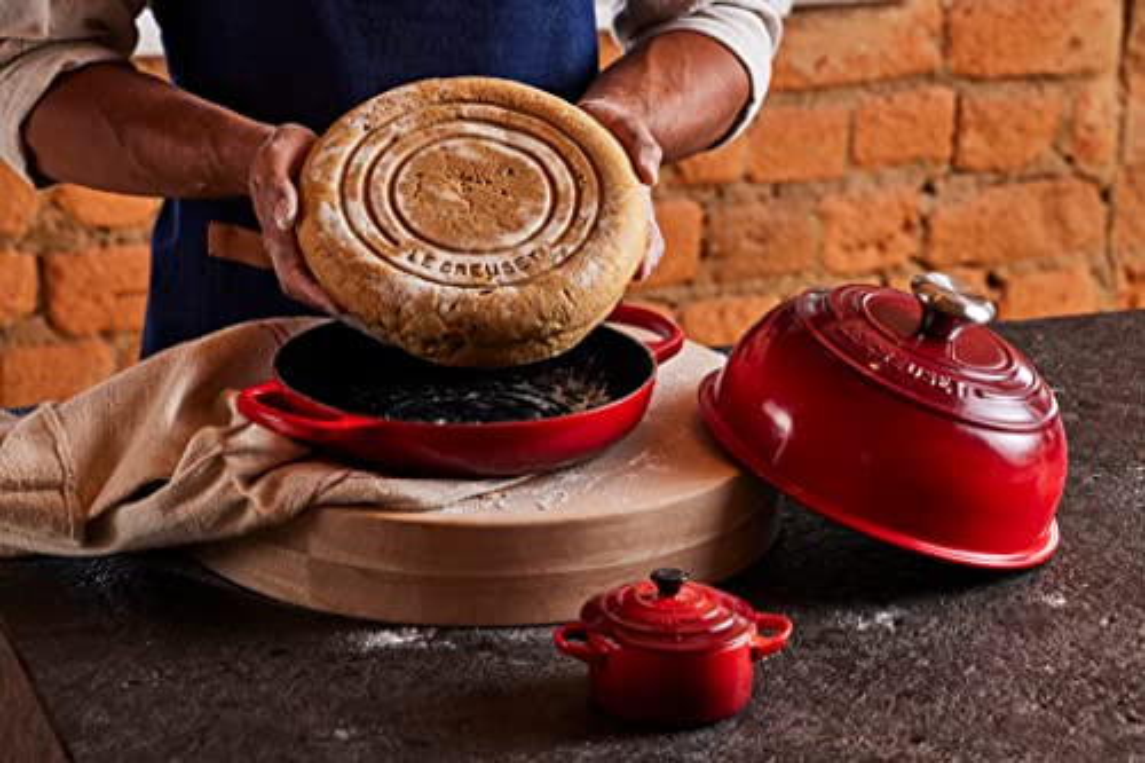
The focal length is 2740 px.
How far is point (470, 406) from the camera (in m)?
1.76
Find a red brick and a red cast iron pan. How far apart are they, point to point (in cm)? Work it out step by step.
Red brick: at (1017, 223), depth ≈ 328.2 cm
Red cast iron pan: at (463, 402), depth ≈ 177.3 cm
Difference across the image ≈ 63.6 cm
Depth difference = 328.2 − 177.3 = 150.9 cm
Total distance = √(difference across the image² + depth difference²) = √(63.6² + 150.9²) = 163.8 cm
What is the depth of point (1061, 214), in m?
3.30
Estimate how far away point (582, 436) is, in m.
1.72
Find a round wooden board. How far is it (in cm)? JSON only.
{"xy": [530, 532], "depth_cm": 167.4}
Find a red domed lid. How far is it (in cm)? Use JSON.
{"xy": [930, 351], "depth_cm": 172.9}
